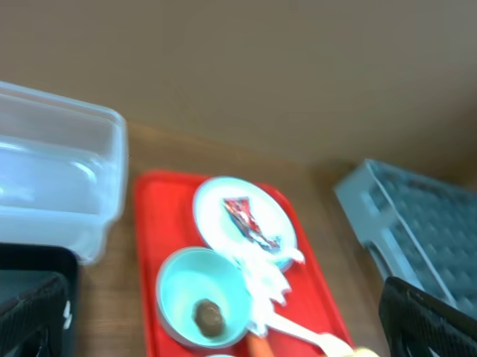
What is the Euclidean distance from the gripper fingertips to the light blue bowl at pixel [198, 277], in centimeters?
Around 35.2cm.
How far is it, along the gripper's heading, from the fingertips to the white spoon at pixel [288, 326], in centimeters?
Around 23.9cm.
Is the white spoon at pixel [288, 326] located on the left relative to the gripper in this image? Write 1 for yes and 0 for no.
0
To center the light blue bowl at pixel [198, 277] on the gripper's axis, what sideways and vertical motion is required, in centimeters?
3.7cm to the left / 23.5cm down.
